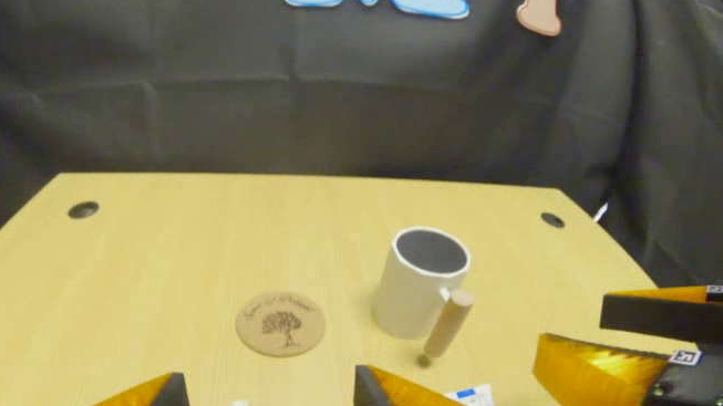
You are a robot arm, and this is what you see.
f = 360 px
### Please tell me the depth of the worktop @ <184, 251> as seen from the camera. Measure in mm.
Roughly 473 mm.

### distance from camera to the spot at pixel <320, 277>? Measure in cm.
Approximately 47.7 cm.

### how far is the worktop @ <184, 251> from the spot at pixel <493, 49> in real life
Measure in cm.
They're about 82.9 cm apart.

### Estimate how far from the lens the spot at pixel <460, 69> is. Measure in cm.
76.4 cm or so.

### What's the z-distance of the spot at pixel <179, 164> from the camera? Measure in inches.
It's 29.6 in away.

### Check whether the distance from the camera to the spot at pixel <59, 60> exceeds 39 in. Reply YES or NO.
NO

